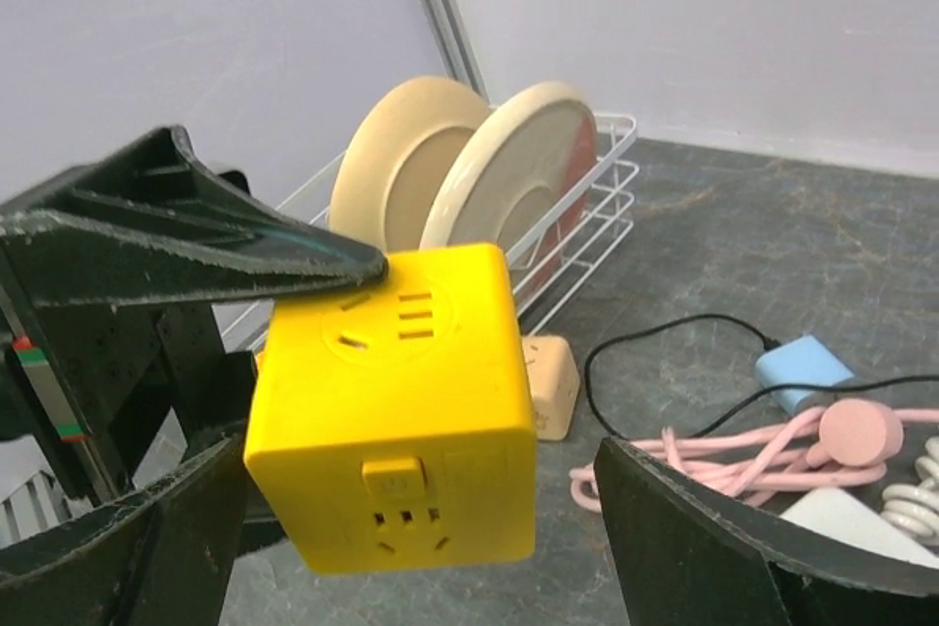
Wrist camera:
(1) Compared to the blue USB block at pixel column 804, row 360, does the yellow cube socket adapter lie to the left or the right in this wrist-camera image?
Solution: Left
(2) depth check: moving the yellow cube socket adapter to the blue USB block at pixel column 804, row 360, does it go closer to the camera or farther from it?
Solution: Farther
